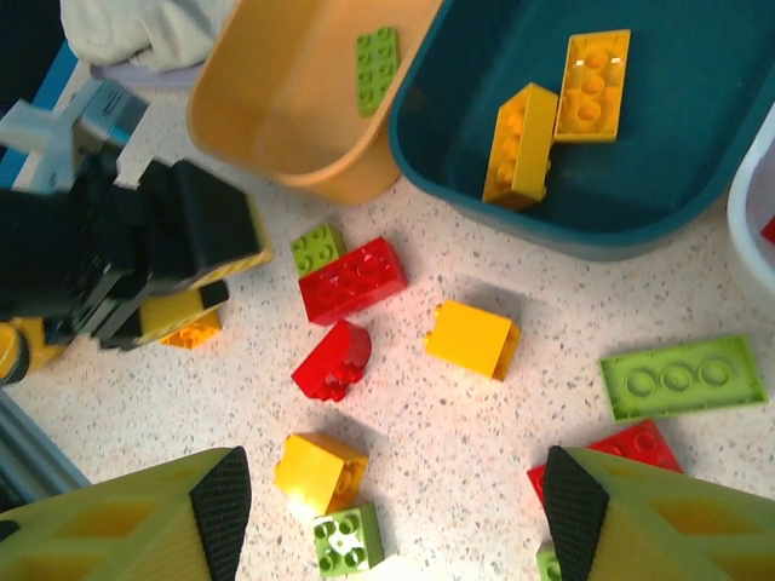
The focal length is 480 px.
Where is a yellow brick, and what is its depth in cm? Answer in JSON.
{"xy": [472, 340], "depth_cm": 24.5}
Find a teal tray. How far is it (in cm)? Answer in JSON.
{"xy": [678, 145], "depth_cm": 25.3}
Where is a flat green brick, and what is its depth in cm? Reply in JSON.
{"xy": [682, 378], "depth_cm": 22.2}
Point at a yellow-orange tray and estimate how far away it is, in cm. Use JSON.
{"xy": [291, 109], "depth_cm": 37.7}
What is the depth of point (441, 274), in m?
0.295
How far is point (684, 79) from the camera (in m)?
0.261
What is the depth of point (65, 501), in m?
0.069
